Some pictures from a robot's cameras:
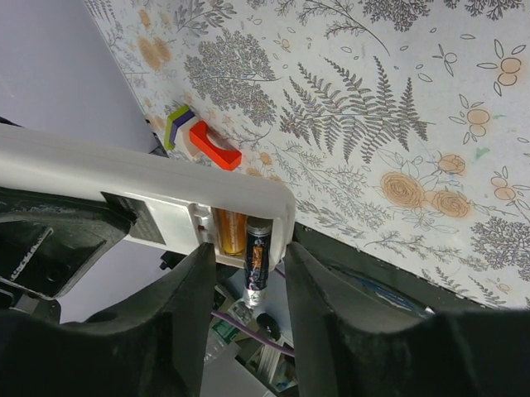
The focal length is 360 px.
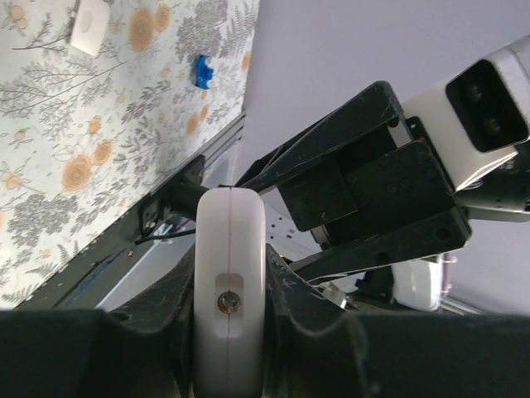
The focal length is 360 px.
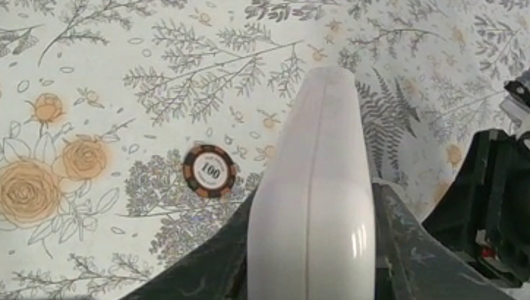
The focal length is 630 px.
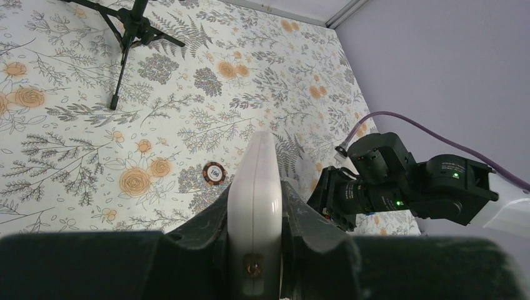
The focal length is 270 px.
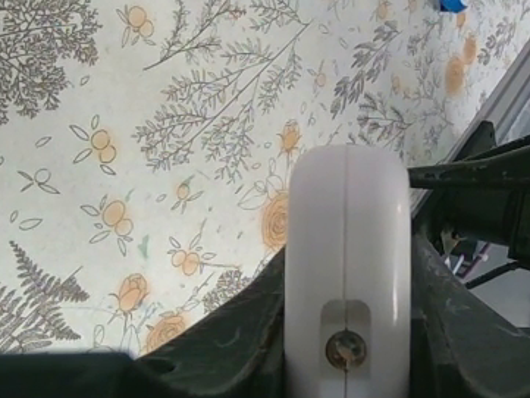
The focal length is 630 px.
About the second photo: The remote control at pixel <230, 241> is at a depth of 7.9cm.
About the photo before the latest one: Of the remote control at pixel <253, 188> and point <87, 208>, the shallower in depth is the remote control at pixel <253, 188>.
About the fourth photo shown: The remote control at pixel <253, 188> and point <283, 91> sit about 56.5cm from each other.
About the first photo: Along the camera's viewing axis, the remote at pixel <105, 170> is 12.2cm out.
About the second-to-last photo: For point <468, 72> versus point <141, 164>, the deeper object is point <468, 72>.
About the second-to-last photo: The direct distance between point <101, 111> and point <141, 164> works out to 9.1cm.
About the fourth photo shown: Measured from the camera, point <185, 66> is 48.4cm away.
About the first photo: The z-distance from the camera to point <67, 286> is 17.0cm.
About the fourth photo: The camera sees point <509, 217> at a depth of 31.8cm.
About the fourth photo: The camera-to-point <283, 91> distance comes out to 62.6cm.
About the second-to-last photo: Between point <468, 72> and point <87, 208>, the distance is 85.9cm.
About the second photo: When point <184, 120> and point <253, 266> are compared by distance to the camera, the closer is point <253, 266>.
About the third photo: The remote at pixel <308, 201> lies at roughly 8.2cm from the camera.
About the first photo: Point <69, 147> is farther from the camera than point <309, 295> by 3.5cm.
